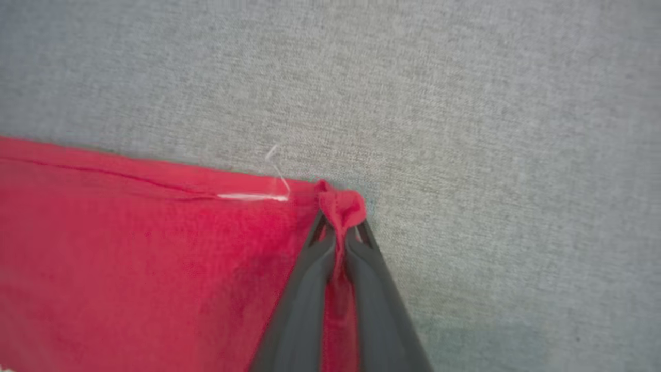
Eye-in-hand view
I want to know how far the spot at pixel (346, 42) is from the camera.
114 mm
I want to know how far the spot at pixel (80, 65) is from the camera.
118 mm
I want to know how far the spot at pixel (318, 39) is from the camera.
114 mm
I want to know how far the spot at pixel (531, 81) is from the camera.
110 mm
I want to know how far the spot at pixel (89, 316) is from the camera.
105 mm
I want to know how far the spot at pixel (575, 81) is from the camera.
110 mm
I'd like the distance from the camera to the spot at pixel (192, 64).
115 mm
